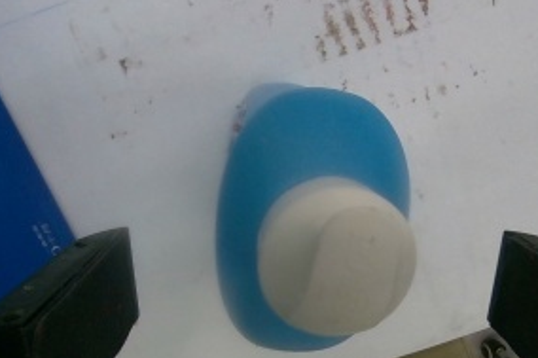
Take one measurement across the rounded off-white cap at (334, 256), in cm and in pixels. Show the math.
True span ≈ 3.1 cm
Edge pixels: (258, 256), (415, 256)
Span in pixels = 415 - 258 = 157 px
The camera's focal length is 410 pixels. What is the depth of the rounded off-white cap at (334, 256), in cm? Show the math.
Depth = focal length × true span / span in pixels = 410 × 3.1 / 157 = 8.1 cm
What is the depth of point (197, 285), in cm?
29.0
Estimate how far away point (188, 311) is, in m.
0.30
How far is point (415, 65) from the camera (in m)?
0.26
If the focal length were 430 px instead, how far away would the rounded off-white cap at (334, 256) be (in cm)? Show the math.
Depth = focal length × true span / span in pixels = 430 × 3.1 / 157 = 8.5 cm
